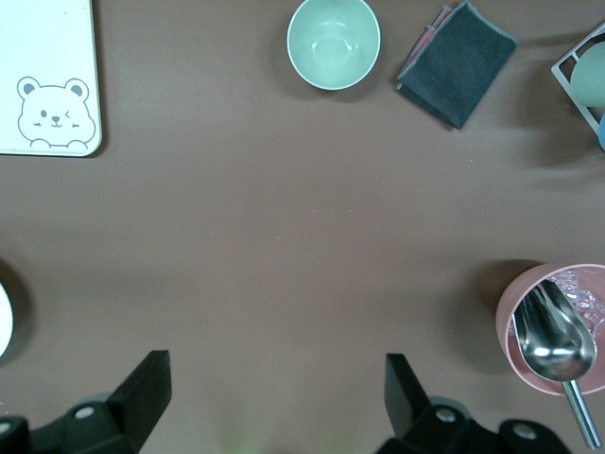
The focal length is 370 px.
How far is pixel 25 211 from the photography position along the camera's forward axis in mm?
564

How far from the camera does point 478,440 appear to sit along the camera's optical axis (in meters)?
0.101

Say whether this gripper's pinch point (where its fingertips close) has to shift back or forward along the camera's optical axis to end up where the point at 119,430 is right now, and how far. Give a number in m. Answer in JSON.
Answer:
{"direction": "back", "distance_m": 0.056}

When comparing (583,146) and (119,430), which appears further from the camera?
(583,146)

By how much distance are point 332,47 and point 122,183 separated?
14.36 inches

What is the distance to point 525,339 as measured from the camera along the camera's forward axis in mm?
521

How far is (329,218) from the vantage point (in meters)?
0.554

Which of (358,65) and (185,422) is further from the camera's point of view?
(185,422)

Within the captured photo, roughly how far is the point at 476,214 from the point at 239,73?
1.327ft

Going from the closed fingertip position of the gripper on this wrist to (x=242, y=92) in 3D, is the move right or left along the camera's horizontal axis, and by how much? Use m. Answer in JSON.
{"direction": "left", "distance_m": 0.079}

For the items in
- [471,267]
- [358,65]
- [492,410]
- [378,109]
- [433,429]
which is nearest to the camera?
[433,429]

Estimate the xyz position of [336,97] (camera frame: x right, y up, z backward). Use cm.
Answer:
(4.4, 18.6, -52.1)

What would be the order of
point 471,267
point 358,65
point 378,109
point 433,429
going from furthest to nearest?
point 471,267 > point 378,109 > point 358,65 > point 433,429

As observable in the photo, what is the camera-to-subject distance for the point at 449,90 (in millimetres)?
496

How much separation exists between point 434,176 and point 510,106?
0.143 meters

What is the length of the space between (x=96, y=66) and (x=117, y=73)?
0.099 feet

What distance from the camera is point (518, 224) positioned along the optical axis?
1.800ft

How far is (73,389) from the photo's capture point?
62.1 centimetres

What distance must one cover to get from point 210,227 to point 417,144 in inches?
13.10

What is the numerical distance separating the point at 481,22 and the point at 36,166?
0.671 metres

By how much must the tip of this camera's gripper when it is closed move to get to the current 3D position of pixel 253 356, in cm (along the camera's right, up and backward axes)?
(-7.3, -15.0, -43.7)

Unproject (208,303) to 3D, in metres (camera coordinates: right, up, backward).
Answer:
(-0.154, -0.119, -0.585)

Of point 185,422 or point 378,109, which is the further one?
point 185,422

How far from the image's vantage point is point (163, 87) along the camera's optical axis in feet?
1.717

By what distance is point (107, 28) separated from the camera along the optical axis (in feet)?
1.673

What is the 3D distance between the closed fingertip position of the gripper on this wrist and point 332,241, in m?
0.402

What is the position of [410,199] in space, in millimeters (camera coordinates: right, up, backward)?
(158, 44, -546)
